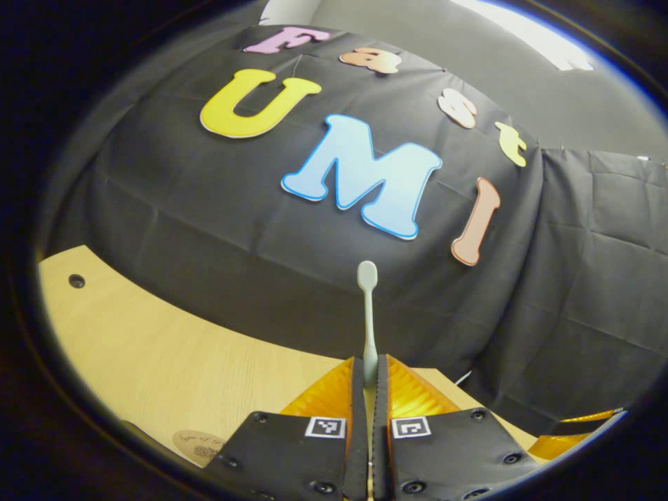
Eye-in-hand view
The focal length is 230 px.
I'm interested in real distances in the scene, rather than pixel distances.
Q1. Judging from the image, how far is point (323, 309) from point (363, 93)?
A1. about 82.8 cm

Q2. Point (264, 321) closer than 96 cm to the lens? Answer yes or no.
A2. yes

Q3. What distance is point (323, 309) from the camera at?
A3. about 64.7 cm

